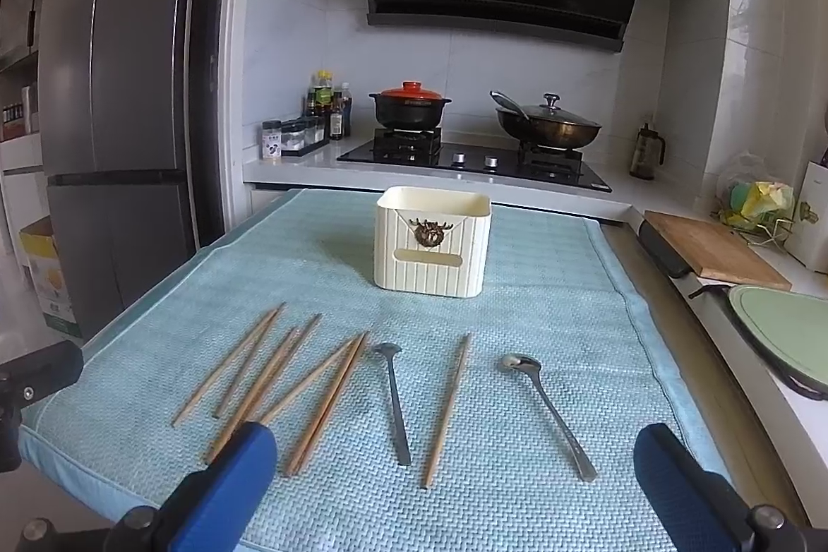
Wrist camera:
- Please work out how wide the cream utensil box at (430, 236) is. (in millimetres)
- Approx. 157 millimetres
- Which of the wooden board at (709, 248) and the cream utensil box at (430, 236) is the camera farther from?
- The wooden board
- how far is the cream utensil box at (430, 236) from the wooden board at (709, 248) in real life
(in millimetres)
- Approx. 527 millimetres
